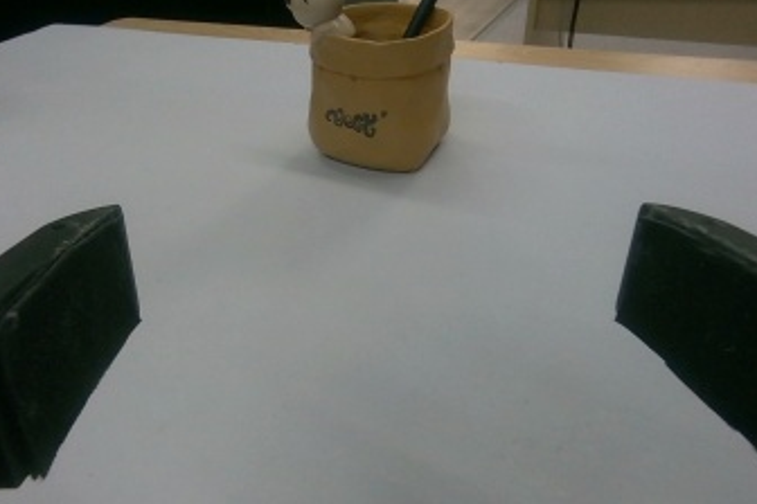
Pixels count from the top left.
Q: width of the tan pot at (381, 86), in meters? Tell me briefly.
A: To fit around the tan pot at (381, 86), the fingers should spread 0.075 m.
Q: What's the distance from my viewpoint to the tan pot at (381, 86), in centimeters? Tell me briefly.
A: The estimated depth of the tan pot at (381, 86) from the camera is 25.2 cm.
